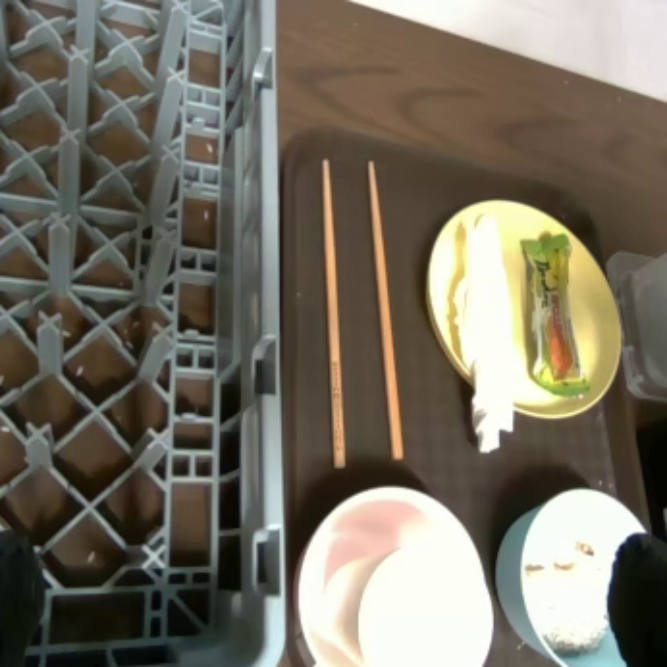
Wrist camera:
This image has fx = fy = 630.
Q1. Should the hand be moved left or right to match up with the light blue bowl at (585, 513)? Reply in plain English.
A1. To bring the tool in line with the light blue bowl at (585, 513), nudge it right.

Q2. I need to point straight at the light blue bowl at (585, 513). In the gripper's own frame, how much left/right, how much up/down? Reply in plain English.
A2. The sideways and vertical offset from the gripper's axis to the light blue bowl at (585, 513) is 19.5 cm to the right and 23.6 cm down.

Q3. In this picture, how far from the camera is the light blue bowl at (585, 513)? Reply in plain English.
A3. From the viewpoint of this photo, the light blue bowl at (585, 513) is 45.4 cm away.

